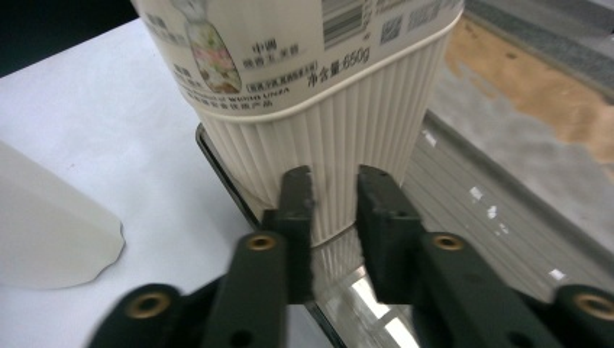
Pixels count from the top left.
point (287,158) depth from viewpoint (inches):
3.4
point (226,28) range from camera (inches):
2.5
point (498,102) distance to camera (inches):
7.0
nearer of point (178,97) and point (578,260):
point (578,260)
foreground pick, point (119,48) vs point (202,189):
point (202,189)
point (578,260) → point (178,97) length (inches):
11.5
